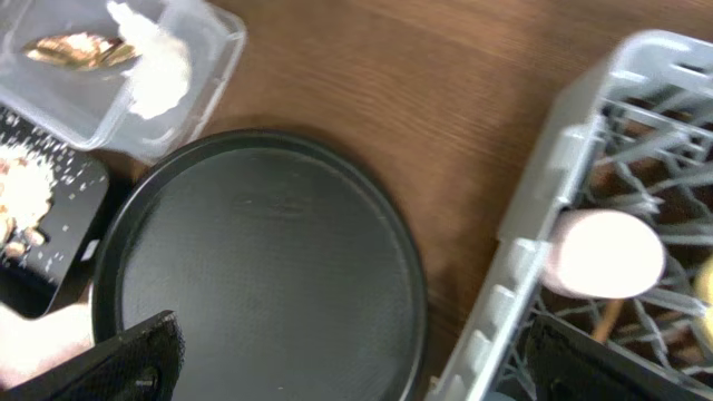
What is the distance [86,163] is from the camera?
0.431 m

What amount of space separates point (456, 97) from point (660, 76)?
16.1 cm

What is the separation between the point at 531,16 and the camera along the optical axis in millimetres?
364

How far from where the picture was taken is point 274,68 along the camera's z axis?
0.405 m

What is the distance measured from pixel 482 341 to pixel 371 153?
20.4 centimetres

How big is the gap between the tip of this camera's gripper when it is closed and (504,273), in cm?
22.9

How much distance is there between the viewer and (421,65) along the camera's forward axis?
379 millimetres

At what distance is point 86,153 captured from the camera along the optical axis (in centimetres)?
43.5

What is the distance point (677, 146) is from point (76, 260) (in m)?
0.598

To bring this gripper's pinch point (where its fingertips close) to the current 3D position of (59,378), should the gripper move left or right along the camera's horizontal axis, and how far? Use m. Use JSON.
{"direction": "left", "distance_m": 0.049}

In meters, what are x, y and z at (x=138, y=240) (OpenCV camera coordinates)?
(-0.246, 0.047, 0.411)

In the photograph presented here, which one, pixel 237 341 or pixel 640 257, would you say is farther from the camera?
pixel 237 341

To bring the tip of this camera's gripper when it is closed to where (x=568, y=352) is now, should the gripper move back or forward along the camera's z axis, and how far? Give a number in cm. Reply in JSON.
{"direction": "back", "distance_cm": 1.8}

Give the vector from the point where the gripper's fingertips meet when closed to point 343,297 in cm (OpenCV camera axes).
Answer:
(-1.0, 6.5, 27.1)

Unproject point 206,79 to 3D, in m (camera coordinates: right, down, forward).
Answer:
(-0.167, -0.136, 0.409)

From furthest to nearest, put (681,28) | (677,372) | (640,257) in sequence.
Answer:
1. (681,28)
2. (677,372)
3. (640,257)

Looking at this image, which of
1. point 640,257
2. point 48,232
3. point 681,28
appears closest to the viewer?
point 640,257

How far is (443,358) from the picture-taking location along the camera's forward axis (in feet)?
1.137

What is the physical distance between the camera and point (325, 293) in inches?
14.55

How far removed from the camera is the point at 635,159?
32.9 centimetres

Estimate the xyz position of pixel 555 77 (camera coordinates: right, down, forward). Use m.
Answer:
(0.200, -0.121, 0.355)

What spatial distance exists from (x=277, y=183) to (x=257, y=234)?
0.059 meters

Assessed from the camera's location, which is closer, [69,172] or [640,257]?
[640,257]

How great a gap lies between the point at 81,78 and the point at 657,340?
0.663 m

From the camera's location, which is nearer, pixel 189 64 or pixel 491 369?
pixel 491 369

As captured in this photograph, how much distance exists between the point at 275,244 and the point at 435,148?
0.634 feet

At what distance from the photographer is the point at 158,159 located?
0.411m
